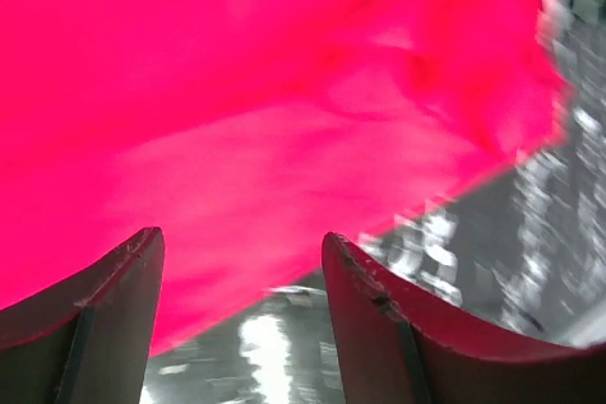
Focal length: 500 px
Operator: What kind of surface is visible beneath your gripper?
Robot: A dark, shiny surface with bright reflections
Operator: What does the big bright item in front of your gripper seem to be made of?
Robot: Fabric
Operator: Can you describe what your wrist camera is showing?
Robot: A bright pinkish-red piece of cloth lies on a dark, glossy surface, with two dark gripper fingers reaching in from the bottom of the view.
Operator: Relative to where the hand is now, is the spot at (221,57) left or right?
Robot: left
